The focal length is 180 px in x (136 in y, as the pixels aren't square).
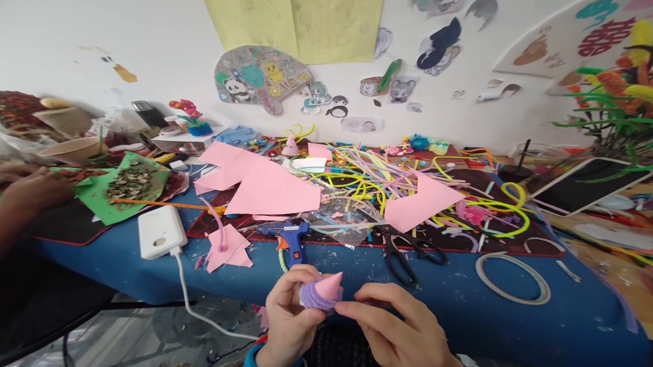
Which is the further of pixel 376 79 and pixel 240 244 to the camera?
pixel 376 79

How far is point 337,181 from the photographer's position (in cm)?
48.1

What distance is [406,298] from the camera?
0.485 feet

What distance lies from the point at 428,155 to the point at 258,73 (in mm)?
607

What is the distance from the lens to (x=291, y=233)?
1.091ft

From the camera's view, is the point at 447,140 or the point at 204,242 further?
the point at 447,140

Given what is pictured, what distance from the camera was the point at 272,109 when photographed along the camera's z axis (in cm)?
61.1

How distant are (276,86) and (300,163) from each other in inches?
12.53

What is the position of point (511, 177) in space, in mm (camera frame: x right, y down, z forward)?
(524, -22, 519)

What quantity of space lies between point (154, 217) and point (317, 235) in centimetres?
36.3

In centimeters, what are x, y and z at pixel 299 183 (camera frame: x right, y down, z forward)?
(-7.0, 0.0, 45.5)

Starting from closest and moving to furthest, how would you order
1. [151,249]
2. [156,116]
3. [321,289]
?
[321,289], [151,249], [156,116]

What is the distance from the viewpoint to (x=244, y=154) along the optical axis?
56.4cm

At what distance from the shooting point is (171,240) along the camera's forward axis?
0.335 metres

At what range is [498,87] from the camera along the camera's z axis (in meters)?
0.484

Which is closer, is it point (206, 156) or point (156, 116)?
point (206, 156)

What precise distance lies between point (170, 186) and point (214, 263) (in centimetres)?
36.0

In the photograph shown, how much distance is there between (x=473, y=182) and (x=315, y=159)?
429 millimetres

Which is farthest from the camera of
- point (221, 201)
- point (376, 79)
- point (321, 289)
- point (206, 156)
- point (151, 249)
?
point (206, 156)

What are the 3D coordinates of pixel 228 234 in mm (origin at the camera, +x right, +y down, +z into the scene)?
(-195, 135, 348)

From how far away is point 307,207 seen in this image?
0.393 m

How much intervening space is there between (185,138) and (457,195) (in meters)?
0.879

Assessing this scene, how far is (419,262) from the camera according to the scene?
0.997 feet
